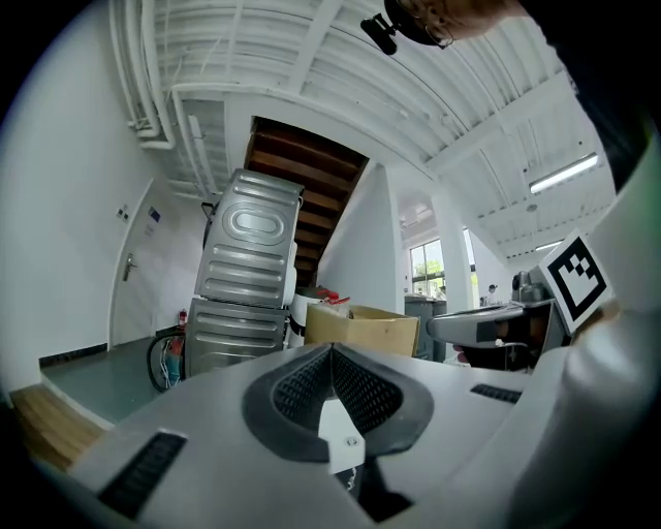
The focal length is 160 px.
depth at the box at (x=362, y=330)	2 ft
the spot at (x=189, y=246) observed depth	8 ft
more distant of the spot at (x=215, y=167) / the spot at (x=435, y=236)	The spot at (x=435, y=236)
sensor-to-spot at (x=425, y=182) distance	5 ft
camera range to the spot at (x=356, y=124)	4 ft
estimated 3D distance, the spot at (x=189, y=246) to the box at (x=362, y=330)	11 ft
